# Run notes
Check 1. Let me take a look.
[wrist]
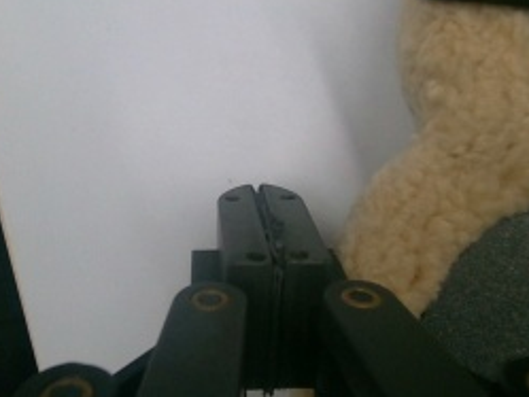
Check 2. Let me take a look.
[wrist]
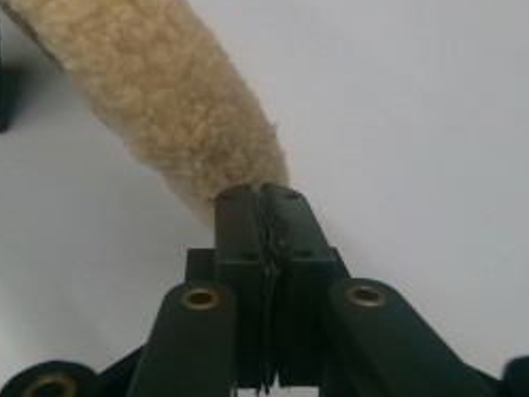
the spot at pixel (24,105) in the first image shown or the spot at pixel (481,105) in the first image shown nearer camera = spot at pixel (481,105) in the first image shown
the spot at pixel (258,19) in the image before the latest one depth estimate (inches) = 5
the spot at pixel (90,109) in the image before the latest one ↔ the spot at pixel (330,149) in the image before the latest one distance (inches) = 3
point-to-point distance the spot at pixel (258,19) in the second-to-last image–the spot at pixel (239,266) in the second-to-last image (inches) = 3
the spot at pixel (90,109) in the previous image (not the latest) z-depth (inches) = 5
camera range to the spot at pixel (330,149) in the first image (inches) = 5
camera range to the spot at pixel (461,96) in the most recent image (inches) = 11
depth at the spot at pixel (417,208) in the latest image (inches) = 9
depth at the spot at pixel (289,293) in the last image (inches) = 3
